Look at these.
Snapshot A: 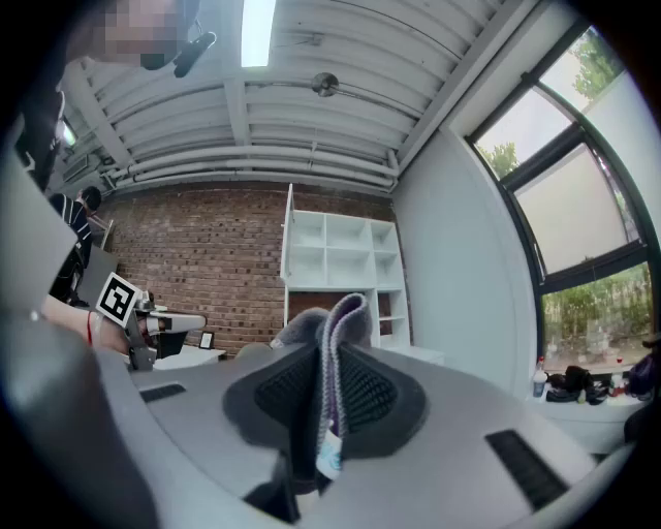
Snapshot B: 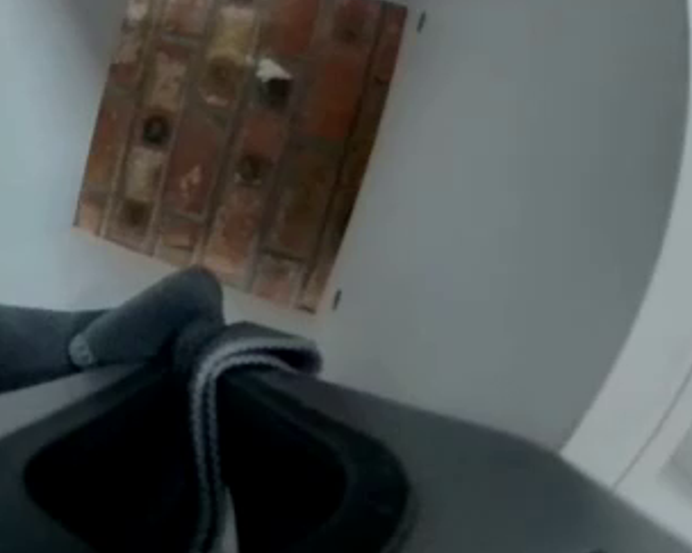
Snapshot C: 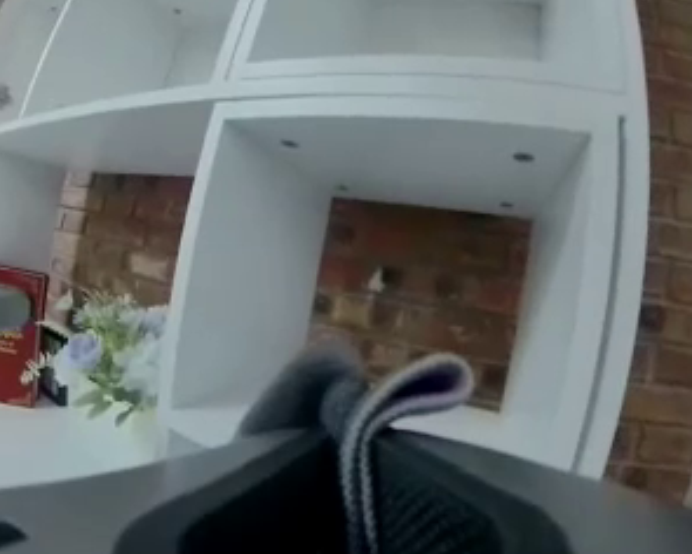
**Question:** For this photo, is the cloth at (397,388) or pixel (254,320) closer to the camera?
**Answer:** the cloth at (397,388)

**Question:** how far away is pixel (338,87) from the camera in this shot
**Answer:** ~0.22 m

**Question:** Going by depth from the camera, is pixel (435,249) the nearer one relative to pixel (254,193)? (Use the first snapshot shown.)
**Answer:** yes

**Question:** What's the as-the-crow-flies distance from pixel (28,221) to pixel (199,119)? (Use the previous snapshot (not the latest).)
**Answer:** ~0.20 m

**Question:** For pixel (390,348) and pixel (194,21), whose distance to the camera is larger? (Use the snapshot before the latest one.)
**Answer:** pixel (194,21)

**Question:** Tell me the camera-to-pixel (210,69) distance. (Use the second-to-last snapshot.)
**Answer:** ~0.29 m

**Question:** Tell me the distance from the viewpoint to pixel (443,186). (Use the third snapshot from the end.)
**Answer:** ~1.18 m

